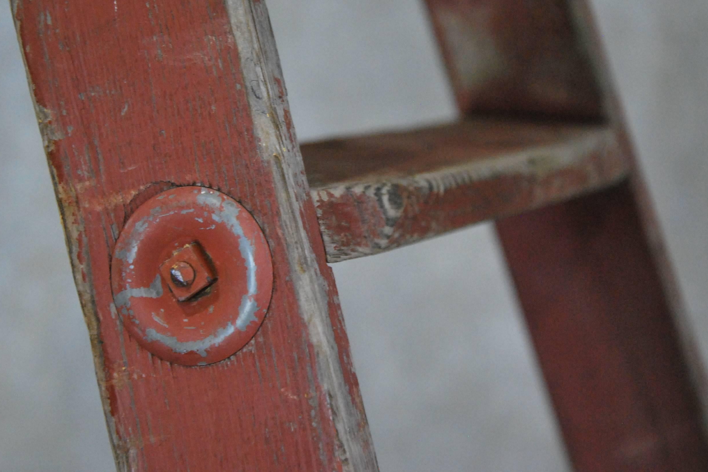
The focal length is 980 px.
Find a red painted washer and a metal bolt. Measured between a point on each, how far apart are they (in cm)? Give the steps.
Red painted washer: at (206, 310), depth ≈ 21.8 cm
Metal bolt: at (188, 272), depth ≈ 21.8 cm
Offset in the image plane ≈ 1.0 cm
Depth offset = 21.8 - 21.8 = 0.0 cm
Total distance = √(offset in the image plane² + depth offset²) = √(1.0² + 0.0²) = 1.0 cm
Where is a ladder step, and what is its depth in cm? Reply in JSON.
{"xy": [451, 179], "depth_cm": 26.9}
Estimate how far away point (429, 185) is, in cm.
25.9
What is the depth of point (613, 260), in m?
0.386
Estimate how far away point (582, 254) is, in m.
0.399
